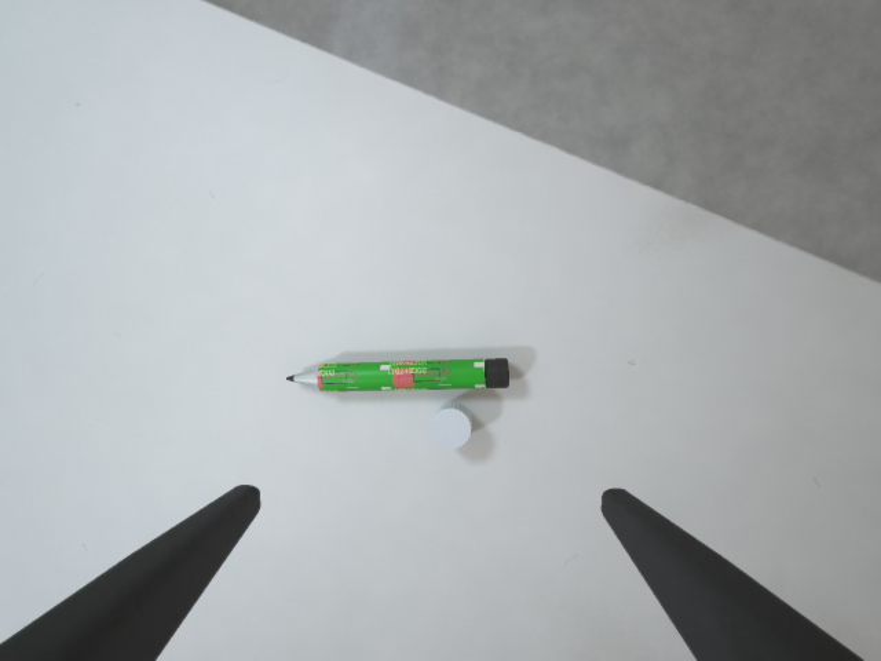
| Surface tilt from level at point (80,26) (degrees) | 0 deg |
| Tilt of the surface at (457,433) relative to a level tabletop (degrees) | 0 deg |
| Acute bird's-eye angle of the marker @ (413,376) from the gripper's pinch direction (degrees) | 3 deg |
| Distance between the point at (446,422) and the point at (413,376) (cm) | 3.0cm |
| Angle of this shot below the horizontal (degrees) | 83 deg |
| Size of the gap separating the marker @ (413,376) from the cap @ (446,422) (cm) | 0.9cm |
